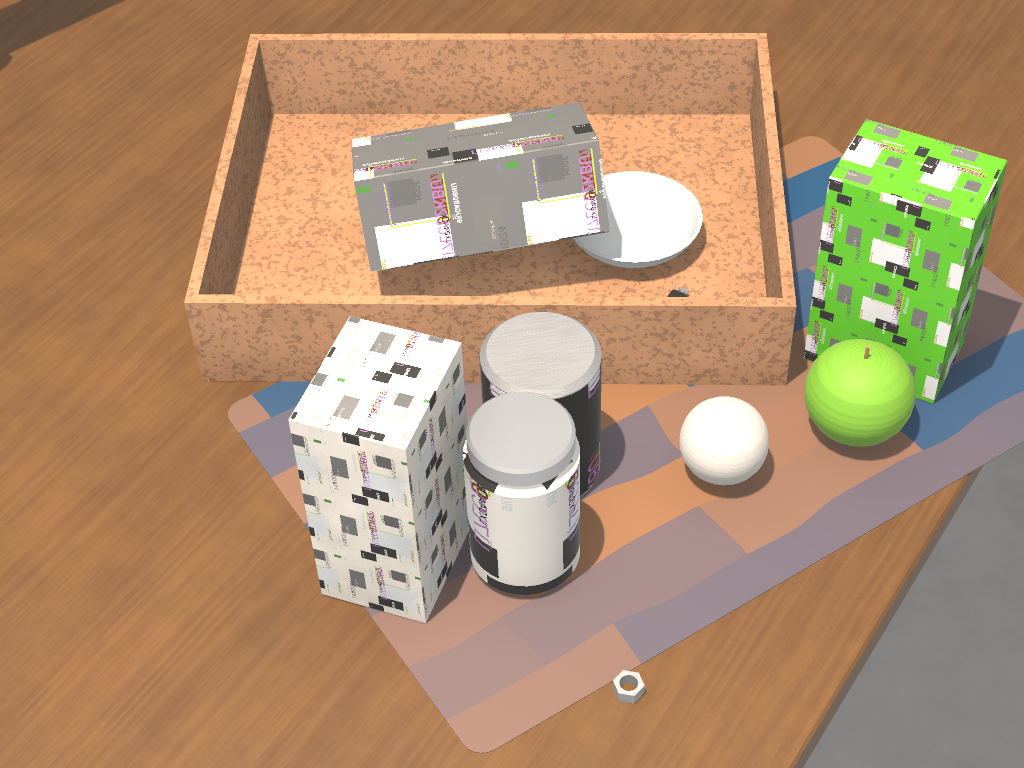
Q: The box at (903, 248): less than 2 m from camera?
A: Yes.
Q: The jar at (522, 492): less than 2 m from camera?
A: Yes.
Q: The surface at (167, 511): less than 2 m from camera?
A: Yes.
Q: The nut at (631, 679): less than 0.5 m from camera?
A: No.
Q: The surface at (946, 135): less than 2 m from camera?
A: Yes.
Q: The surface at (406, 577): less than 0.6 m from camera?
A: No.
